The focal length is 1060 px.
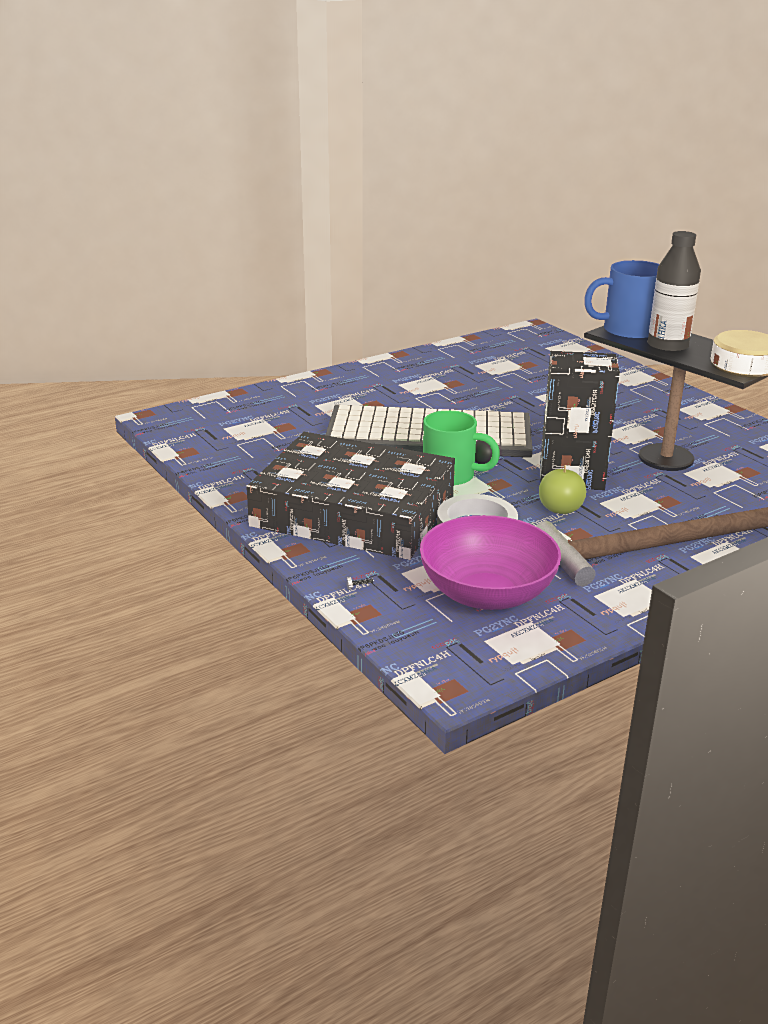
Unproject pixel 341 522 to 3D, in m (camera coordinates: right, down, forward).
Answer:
(-0.052, 0.013, 1.294)

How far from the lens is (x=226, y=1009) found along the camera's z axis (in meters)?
1.555

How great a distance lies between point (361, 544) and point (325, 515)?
5.6 cm

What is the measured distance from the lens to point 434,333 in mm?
3642

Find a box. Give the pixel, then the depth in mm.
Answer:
(580, 415), 1392 mm

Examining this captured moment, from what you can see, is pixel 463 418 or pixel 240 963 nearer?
pixel 463 418

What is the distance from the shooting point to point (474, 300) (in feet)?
11.805

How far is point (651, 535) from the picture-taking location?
1296 mm

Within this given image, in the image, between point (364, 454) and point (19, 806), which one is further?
point (19, 806)

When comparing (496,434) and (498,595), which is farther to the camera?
(496,434)

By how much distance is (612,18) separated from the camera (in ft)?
10.512

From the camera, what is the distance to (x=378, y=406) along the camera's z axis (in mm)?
1645

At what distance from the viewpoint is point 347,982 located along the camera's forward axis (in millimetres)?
1596

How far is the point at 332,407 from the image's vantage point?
1674 millimetres

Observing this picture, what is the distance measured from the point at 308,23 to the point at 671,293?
134.5 centimetres

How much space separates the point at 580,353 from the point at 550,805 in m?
0.895

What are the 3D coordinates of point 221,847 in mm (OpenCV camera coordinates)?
(-278, 575, 1823)

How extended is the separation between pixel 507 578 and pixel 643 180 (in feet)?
8.497
